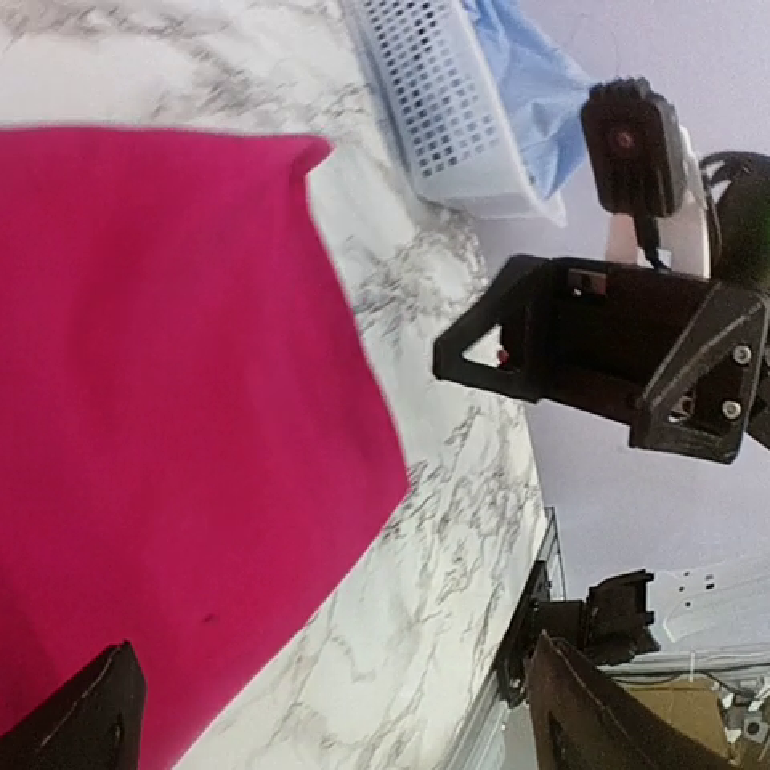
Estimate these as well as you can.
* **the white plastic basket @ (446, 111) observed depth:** 40.3 centimetres.
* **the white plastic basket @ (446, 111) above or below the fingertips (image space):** Above.
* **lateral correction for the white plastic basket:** Right.
